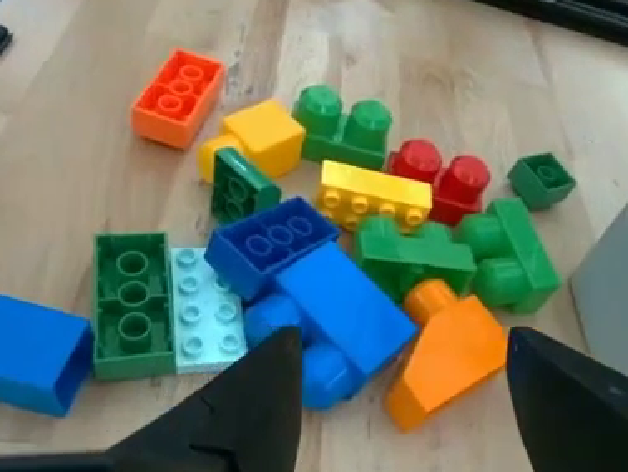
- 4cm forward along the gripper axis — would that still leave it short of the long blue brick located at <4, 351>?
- Yep.
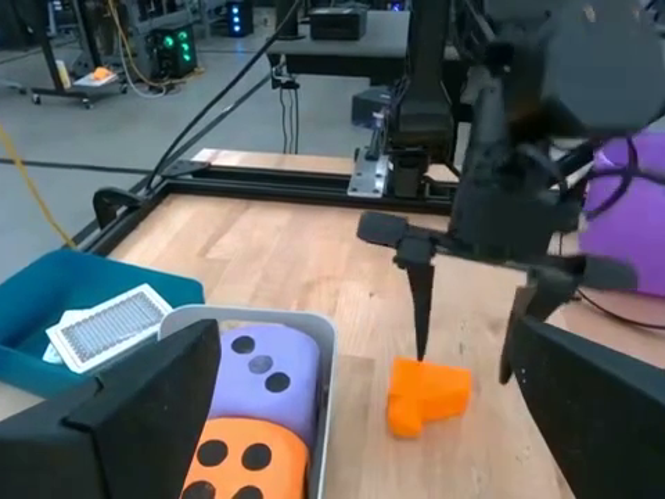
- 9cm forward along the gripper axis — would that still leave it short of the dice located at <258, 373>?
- Yep.
